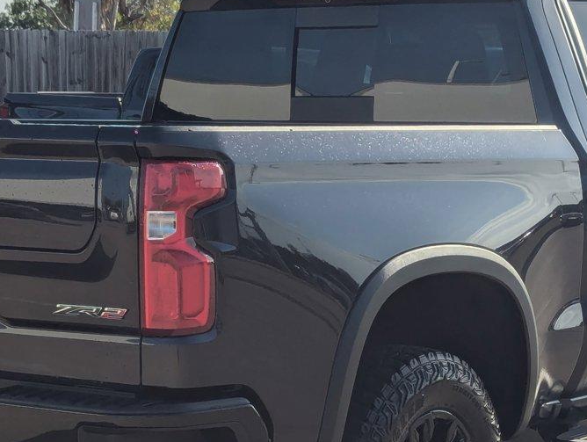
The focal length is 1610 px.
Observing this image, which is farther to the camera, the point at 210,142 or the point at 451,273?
the point at 451,273

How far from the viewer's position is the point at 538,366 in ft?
16.9

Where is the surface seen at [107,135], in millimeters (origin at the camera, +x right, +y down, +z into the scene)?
(-465, -213, 4072)

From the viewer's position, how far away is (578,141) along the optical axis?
540 cm

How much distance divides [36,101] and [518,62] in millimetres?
5895

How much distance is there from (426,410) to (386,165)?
0.73 metres

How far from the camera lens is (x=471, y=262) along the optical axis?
481 cm

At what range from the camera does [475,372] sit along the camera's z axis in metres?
5.17

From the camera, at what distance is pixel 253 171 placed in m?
4.20

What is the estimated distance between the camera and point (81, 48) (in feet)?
75.2

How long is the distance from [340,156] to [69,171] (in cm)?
79

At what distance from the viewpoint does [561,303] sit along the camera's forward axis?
5274mm

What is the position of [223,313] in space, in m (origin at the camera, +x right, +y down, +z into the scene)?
(-0.18, 0.23, 4.10)

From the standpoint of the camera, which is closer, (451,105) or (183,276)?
(183,276)

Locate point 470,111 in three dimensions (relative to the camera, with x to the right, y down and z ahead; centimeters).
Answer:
(60, -37, 546)

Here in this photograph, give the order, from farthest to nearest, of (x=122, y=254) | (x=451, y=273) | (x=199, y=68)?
(x=199, y=68) → (x=451, y=273) → (x=122, y=254)

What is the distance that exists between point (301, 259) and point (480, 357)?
1183 mm

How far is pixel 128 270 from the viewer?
403 cm

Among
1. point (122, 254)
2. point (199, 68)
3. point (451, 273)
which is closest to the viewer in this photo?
point (122, 254)

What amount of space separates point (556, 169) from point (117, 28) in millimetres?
41653

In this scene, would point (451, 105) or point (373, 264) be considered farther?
point (451, 105)

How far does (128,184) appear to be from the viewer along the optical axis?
4.04 meters

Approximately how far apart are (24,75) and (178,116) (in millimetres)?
16194
